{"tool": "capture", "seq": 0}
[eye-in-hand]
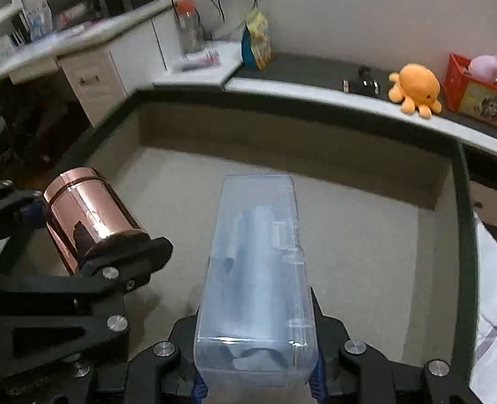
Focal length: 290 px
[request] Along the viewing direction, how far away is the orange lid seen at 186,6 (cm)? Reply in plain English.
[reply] Maybe 94.7 cm.
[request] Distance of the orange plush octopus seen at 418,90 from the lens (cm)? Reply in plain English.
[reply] Depth: 72.0 cm.
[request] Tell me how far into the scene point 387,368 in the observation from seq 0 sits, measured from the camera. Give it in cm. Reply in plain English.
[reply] The depth is 6.0 cm.
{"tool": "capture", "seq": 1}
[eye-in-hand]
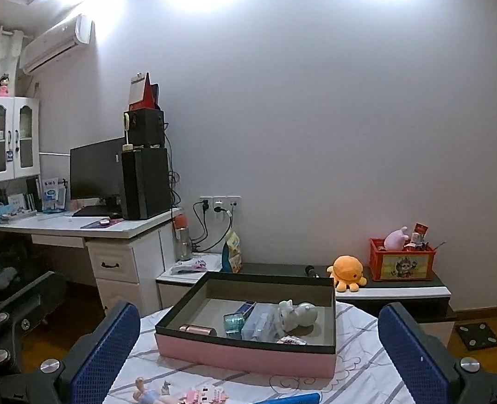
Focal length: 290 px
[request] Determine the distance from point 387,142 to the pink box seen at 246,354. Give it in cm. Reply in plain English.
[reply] The distance is about 133.7 cm.
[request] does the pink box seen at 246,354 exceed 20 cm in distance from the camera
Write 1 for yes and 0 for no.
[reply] 1
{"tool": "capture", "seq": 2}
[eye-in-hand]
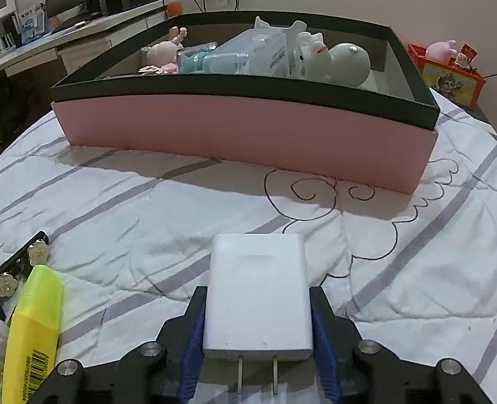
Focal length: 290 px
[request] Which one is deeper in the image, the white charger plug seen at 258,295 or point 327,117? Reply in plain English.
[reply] Point 327,117 is more distant.
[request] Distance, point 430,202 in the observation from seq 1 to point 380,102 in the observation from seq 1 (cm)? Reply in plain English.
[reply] I'd say 60.1 cm.
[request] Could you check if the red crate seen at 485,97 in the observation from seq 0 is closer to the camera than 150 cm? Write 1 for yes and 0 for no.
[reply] 1
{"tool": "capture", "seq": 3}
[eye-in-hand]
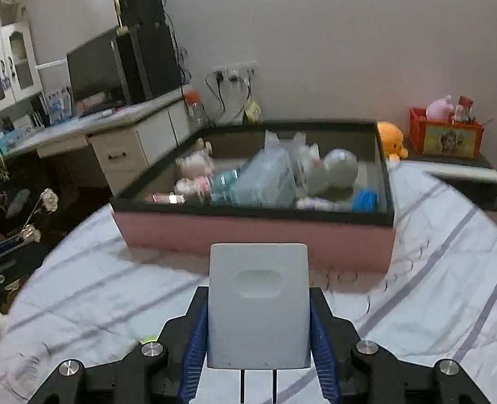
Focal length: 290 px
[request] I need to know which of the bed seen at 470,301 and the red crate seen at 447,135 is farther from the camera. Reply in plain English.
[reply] The red crate, it's more distant.
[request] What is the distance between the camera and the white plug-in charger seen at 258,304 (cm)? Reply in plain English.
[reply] Close to 9.8 cm.
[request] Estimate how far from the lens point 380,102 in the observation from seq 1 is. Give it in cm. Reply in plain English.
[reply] Estimated at 132.5 cm.
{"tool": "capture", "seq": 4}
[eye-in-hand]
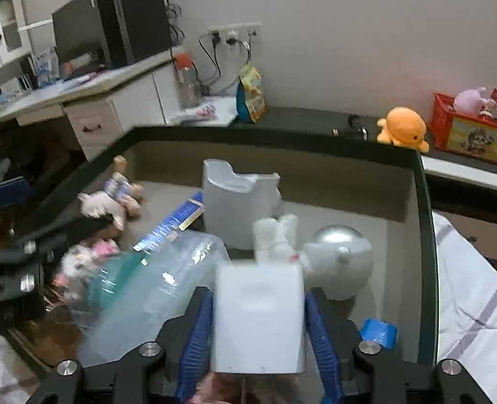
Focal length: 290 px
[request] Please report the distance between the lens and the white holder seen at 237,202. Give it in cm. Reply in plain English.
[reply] Its depth is about 17.9 cm.
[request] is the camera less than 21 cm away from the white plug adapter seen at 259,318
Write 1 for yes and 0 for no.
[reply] 1
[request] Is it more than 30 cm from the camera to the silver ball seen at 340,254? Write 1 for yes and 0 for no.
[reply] 0
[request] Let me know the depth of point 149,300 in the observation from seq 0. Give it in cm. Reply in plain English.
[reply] Roughly 16.4 cm.
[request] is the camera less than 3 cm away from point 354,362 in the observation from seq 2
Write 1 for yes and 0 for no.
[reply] 0
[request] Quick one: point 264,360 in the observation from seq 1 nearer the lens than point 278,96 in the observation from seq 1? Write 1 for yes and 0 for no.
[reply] 1
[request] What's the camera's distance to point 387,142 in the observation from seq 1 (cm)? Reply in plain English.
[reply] 134.9 cm, roughly.
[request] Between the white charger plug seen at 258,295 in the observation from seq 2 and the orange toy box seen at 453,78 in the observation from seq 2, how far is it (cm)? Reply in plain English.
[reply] About 120.8 cm.
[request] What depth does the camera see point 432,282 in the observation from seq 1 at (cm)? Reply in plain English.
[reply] Estimated at 116.1 cm.
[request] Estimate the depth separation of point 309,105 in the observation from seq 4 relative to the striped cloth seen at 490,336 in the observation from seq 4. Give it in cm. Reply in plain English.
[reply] Something like 105.6 cm.
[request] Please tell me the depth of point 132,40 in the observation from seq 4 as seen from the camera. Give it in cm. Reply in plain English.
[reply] It's 92.6 cm away.
